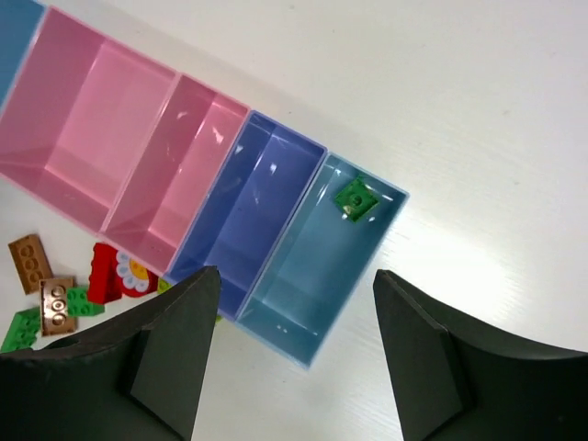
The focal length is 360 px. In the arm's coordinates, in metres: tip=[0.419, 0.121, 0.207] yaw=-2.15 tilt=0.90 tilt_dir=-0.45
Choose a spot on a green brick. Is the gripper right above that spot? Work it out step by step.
Green brick: pixel (21, 335)
Going straight down, the gripper lands at: (331, 254)
Offset right in the picture ≈ -0.343 m
Offset up in the picture ≈ -0.091 m
Picture right, in the arm's axes = (cos(yaw), sin(yaw)) = (cos(-2.15), sin(-2.15)) = (-0.547, -0.837)
Picture up, in the arm's axes = (-sin(yaw), cos(yaw)) = (0.837, -0.547)
Move = offset right * picture right + offset up * picture up = -0.343 * (-0.547, -0.837) + (-0.091) * (0.837, -0.547) = (0.111, 0.337) m
Goal = tip + move = (0.419, 0.121) + (0.111, 0.337) = (0.530, 0.458) m
Distance to move = sqrt(0.111^2 + 0.337^2) = 0.355 m
Lined up (within 0.02 m)? 0.355 >= 0.02, so no
